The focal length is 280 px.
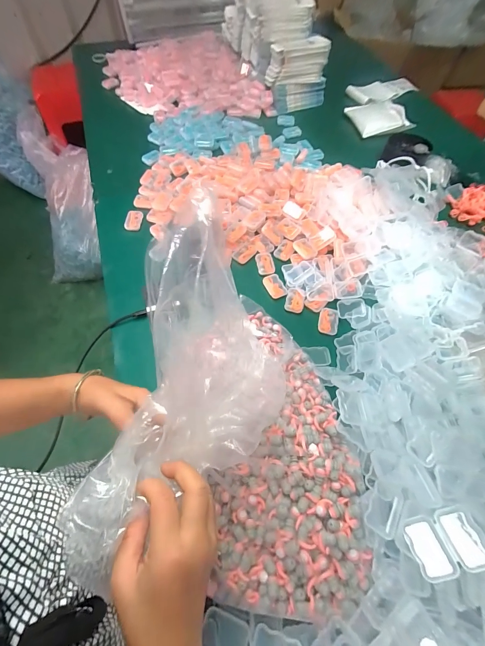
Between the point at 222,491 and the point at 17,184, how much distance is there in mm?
2350

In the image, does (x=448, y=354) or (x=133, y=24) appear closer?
(x=448, y=354)

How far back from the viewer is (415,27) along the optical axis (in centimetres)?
176.5

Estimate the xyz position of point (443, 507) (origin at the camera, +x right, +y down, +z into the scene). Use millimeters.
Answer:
(235, 216, 333)

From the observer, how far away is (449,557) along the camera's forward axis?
0.998 feet

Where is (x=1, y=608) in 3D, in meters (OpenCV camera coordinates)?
(-0.143, 0.169, 0.169)

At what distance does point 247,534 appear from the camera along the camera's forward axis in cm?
34.3

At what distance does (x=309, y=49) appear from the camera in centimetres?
85.3

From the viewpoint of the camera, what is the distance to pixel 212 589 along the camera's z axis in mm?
332

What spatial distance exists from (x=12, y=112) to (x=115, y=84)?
96.0cm

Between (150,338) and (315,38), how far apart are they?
3.303 feet

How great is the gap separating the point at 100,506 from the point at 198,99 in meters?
1.167

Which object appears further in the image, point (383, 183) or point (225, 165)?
point (225, 165)

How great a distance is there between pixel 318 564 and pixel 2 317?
1.671 metres

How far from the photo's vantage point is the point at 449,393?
0.431 meters

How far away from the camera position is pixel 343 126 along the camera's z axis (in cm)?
95.0

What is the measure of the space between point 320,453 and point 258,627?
213 mm

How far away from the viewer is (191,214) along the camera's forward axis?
665 mm

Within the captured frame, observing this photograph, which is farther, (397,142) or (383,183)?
(397,142)

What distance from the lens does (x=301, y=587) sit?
32.3cm

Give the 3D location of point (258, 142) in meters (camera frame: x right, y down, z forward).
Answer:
(0.044, -0.503, 0.793)

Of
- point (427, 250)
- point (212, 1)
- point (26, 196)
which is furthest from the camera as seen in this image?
point (26, 196)

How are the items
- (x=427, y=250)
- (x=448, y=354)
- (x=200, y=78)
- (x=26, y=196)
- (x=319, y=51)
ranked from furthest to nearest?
1. (x=26, y=196)
2. (x=200, y=78)
3. (x=319, y=51)
4. (x=427, y=250)
5. (x=448, y=354)
